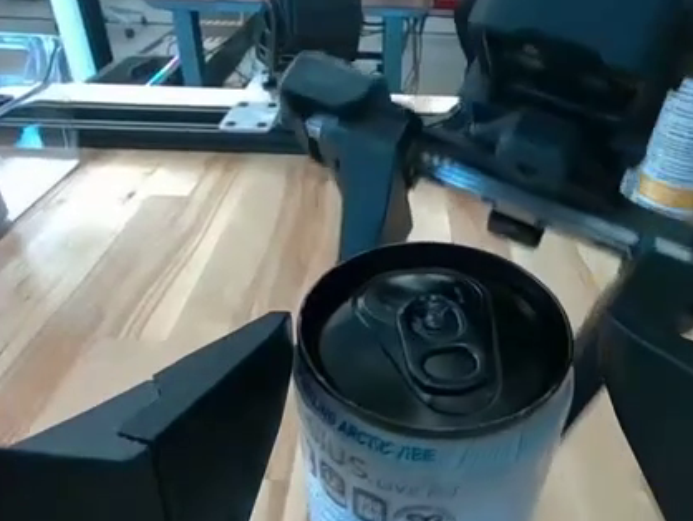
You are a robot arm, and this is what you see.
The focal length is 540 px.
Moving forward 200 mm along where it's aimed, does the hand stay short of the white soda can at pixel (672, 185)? Yes
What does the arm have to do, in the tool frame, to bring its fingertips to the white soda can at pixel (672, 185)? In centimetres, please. right 18.9, down 3.9, forward 29.6
